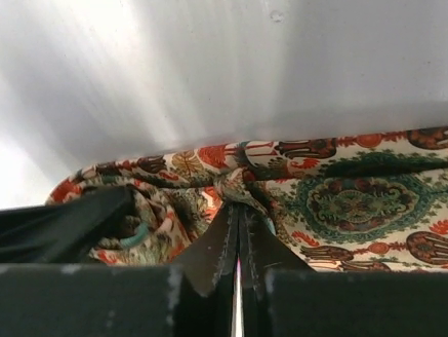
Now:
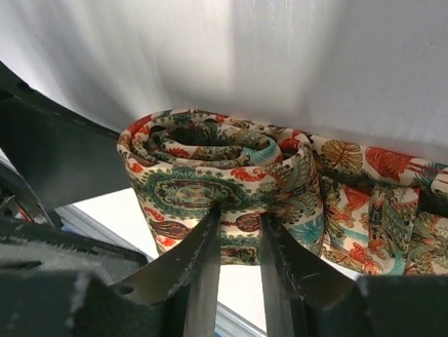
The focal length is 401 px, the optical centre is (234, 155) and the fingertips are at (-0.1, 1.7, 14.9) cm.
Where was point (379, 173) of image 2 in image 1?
[215, 166]
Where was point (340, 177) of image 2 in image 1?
[199, 181]
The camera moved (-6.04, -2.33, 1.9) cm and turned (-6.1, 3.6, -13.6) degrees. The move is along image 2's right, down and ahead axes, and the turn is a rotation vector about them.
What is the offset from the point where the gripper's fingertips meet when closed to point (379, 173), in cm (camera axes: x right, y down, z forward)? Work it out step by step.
Match in image 1: (215, 166)
Lens distortion: small
Without the rotation = (215, 166) rotated by (6.1, -3.6, 13.6) degrees = (193, 116)
Parallax in x = 193 - 379 = -186 px
Pixels from centre = 193 - 234 = -41 px
Depth = (focal length * move right - pixels from centre * move ahead) / parallax = (401 * (-6.04) - (-41) * 1.9) / (-186) = (-2422.04 - (-77.9)) / (-186) = -2344.14 / (-186) = 12.6 cm
Right of the camera = (x - centre x) * depth / focal length = (379 - 234) * 12.6 / 401 = 4.6 cm
Down from the camera = (y - centre y) * depth / focal length = (173 - 155) * 12.6 / 401 = 0.6 cm
From the fingertips = (right, down, depth) - fingertips = (4.6, 0.6, 12.6) - (-0.1, 1.7, 14.9) = (4.7, -1.1, -2.3) cm
Would the fingertips close on that exact spot? no
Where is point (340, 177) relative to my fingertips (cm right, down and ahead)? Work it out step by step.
Match in image 1: (199, 181)
Lens distortion: small
Without the rotation = (199, 181) rotated by (6.1, -3.6, 13.6) degrees = (174, 127)
Parallax in x = 174 - 340 = -166 px
Pixels from centre = 174 - 234 = -60 px
Depth = (focal length * move right - pixels from centre * move ahead) / parallax = (401 * (-6.04) - (-60) * 1.9) / (-166) = (-2422.04 - (-114)) / (-166) = -2308.04 / (-166) = 13.9 cm
Right of the camera = (x - centre x) * depth / focal length = (340 - 234) * 13.9 / 401 = 3.7 cm
Down from the camera = (y - centre y) * depth / focal length = (177 - 155) * 13.9 / 401 = 0.8 cm
From the fingertips = (right, down, depth) - fingertips = (3.7, 0.8, 13.9) - (-0.1, 1.7, 14.9) = (3.8, -0.9, -1.0) cm
Would the fingertips close on that exact spot? maybe
